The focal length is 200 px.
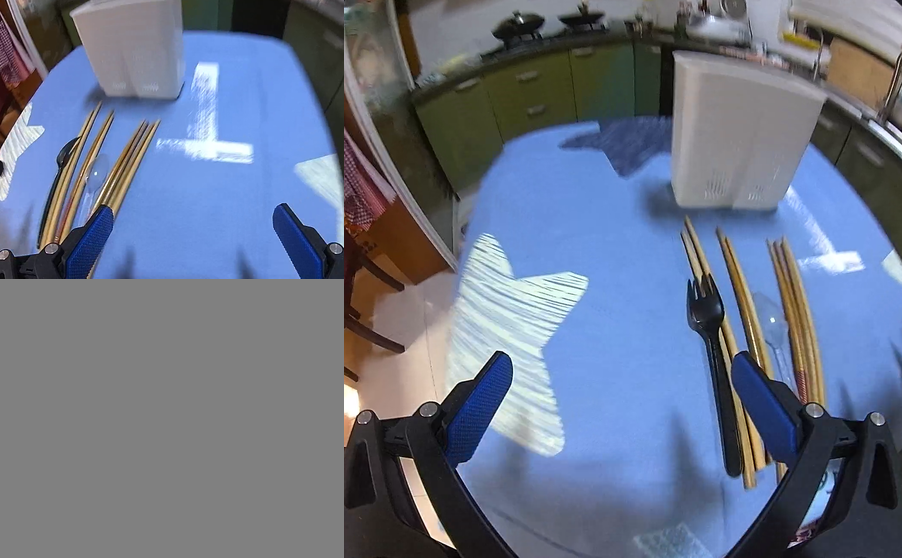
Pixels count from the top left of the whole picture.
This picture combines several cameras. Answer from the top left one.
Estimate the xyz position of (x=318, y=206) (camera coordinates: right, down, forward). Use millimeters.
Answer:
(164, 74, 166)

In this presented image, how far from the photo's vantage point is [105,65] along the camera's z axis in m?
0.265

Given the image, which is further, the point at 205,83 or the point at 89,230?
the point at 205,83

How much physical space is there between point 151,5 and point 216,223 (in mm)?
238

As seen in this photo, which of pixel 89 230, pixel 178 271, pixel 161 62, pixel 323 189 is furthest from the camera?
pixel 161 62

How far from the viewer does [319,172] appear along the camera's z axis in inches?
7.50

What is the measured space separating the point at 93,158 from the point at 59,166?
0.183 ft

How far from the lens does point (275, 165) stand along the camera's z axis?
0.206 metres

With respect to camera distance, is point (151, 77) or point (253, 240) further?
point (151, 77)

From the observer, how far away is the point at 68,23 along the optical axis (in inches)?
49.66

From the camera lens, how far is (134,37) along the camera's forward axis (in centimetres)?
21.7

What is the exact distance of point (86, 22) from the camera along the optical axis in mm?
206

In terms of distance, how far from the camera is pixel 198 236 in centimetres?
17.3

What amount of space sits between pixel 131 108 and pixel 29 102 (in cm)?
29.4

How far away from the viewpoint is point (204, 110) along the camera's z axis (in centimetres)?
27.0

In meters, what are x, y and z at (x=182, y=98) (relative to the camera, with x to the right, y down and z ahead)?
(0.015, -0.061, 0.290)

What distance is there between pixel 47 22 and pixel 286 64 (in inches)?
58.53
